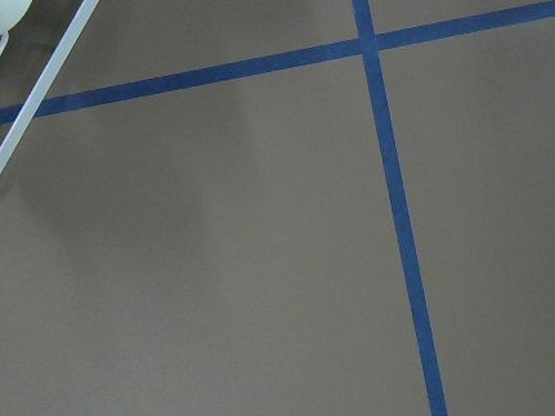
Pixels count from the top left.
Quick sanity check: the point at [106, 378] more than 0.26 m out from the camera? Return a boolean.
True
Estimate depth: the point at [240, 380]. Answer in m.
Estimated at 0.370 m.
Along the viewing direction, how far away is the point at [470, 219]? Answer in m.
About 0.355 m.
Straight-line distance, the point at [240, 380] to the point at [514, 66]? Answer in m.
About 0.253 m, straight-line.
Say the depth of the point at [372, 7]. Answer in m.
Looks like 0.356 m.
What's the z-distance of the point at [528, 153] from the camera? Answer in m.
About 0.351 m from the camera.
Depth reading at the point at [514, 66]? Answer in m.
0.350 m from the camera.
